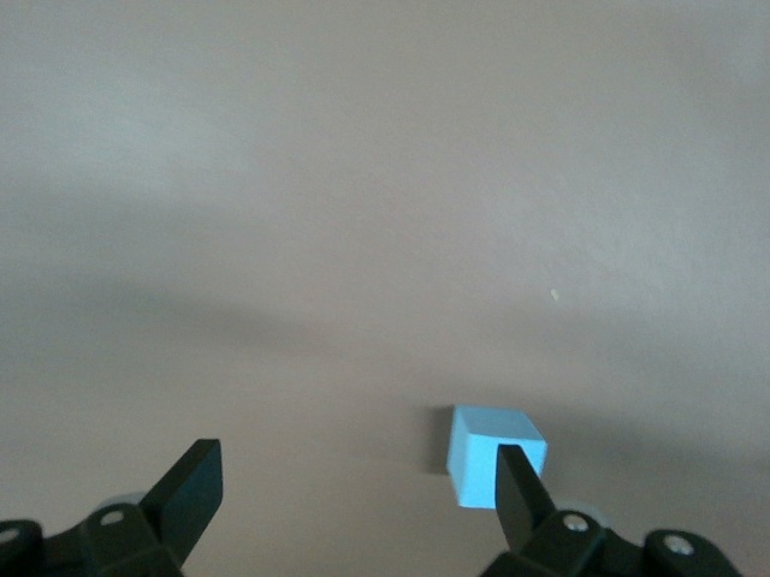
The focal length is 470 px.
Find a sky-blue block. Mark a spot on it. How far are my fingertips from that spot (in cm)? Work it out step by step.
Where the fingertips would meet: pixel (359, 469), depth: about 16.4 cm
Sky-blue block: pixel (483, 429), depth: about 35.6 cm
Forward = object depth - fingertip depth = 35.6 - 16.4 = 19.2 cm
Right of the fingertips: about 8.3 cm
Down from the fingertips: about 4.2 cm
Straight-line distance = sqrt(forward^2 + right^2 + down^2) = sqrt(19.2^2 + 8.3^2 + 4.2^2) = 21.3 cm
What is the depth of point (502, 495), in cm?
14.3
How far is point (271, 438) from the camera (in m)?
0.405
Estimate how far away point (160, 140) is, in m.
0.373
